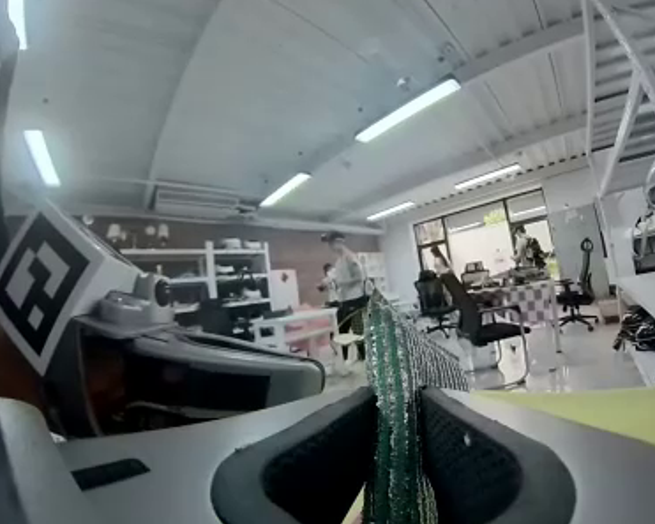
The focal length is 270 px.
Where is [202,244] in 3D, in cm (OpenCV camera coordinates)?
(-205.8, -28.0, 436.4)

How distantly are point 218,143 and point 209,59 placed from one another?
1.30 meters

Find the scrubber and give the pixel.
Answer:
(391,491)

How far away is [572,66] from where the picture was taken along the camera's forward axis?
5.405ft

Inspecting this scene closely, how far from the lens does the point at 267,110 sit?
106.63 inches

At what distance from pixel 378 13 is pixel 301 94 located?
113.3 cm

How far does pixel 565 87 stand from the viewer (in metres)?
1.98

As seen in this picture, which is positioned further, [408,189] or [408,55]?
[408,189]

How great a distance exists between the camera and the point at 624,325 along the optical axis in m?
1.27

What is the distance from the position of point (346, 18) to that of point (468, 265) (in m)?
3.60

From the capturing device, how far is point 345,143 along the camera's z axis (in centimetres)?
327.5

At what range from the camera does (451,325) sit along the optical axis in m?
4.13

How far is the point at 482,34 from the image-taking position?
1.60 m

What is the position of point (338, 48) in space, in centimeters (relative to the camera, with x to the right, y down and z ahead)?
(-0.6, -181.5, 193.6)

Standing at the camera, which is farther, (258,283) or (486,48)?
(258,283)

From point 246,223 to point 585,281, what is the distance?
5409mm

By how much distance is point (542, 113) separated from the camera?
8.400ft

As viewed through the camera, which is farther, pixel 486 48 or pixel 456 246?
pixel 456 246
